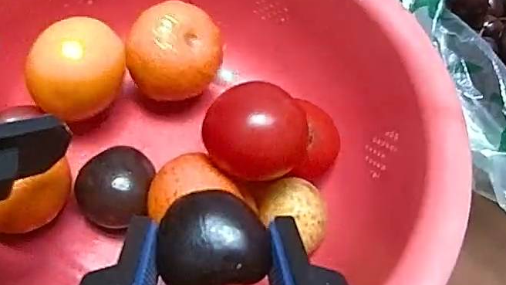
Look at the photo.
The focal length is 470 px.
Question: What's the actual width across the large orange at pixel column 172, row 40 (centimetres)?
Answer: 3.7

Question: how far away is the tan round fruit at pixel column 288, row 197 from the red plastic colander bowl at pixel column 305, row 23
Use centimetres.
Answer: 7.4

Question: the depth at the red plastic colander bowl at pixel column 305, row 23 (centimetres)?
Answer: 18.7

